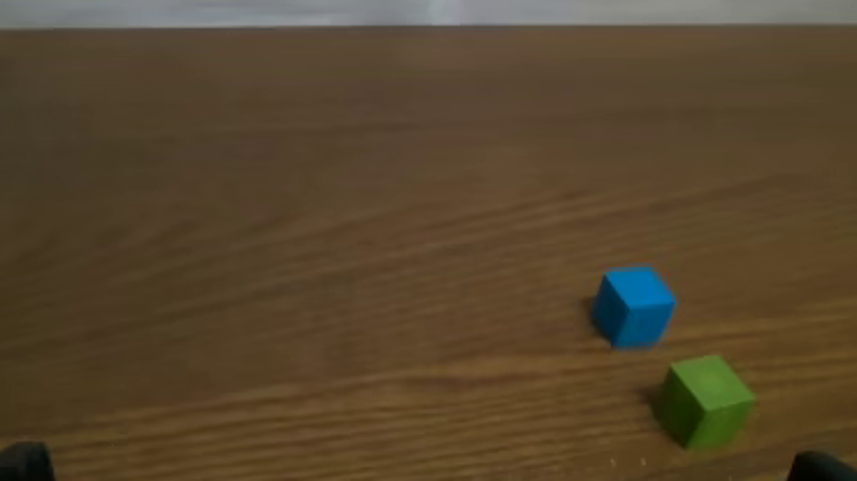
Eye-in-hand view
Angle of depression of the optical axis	37°
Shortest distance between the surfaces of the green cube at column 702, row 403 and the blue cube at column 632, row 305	1.4 inches
